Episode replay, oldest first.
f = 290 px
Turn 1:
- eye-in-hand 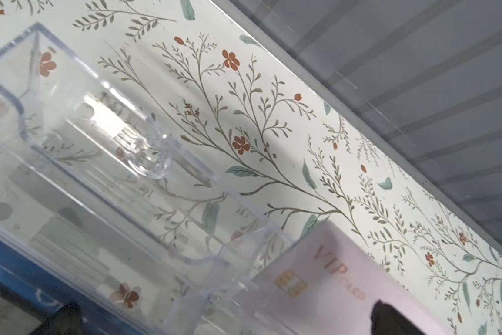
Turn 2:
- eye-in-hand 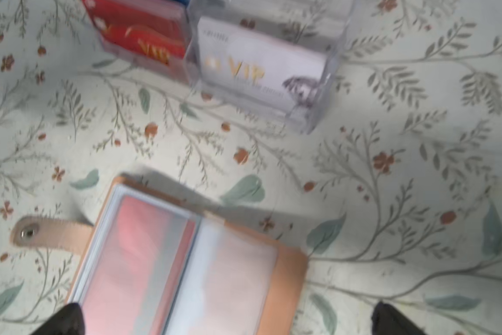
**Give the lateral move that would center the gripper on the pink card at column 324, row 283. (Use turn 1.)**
right 39 mm

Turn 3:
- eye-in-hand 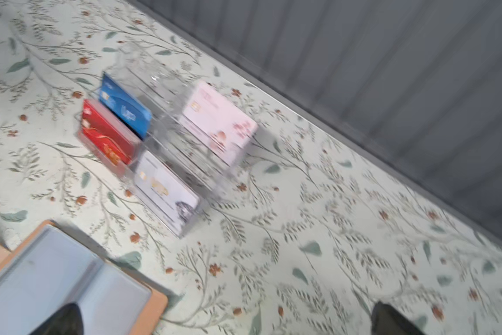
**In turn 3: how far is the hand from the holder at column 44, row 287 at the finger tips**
252 mm

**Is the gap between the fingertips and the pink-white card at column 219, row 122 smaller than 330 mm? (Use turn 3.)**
yep

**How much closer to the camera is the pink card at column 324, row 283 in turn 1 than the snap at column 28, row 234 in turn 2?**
84 mm

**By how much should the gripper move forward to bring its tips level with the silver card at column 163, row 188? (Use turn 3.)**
226 mm

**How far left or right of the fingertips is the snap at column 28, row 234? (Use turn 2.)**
left 135 mm

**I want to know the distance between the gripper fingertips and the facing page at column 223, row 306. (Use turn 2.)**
90 mm

